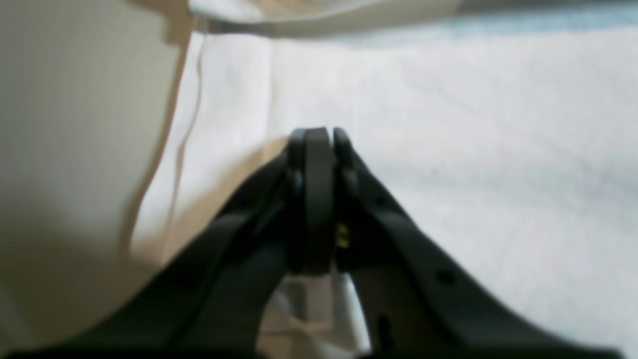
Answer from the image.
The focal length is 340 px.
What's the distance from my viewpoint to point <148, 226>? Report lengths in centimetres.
14
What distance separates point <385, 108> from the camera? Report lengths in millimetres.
132
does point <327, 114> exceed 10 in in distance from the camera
no
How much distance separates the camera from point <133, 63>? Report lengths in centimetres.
15
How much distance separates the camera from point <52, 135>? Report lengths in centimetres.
16
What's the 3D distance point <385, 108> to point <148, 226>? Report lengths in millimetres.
108
